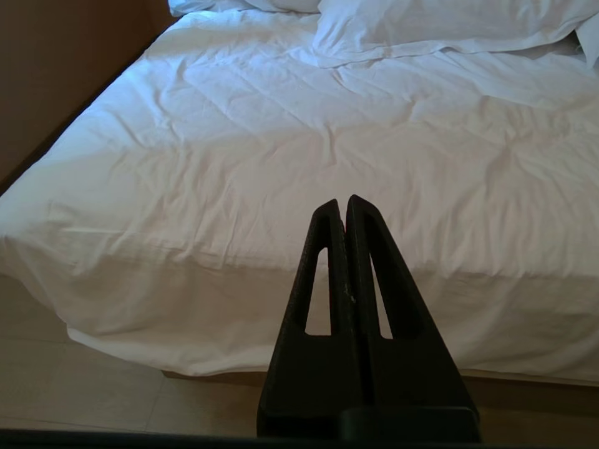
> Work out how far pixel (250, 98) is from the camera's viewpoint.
33.5in or so.
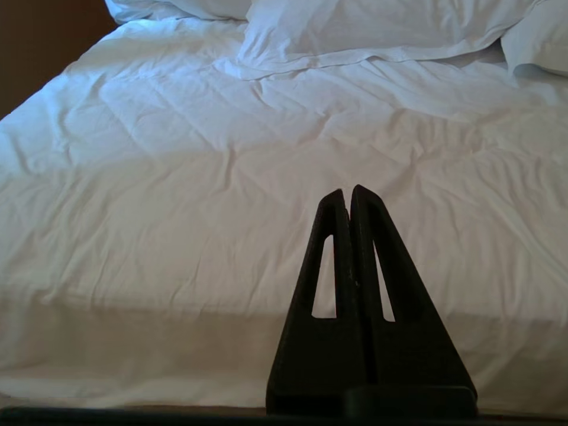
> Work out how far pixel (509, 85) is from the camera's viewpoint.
32.2in or so.
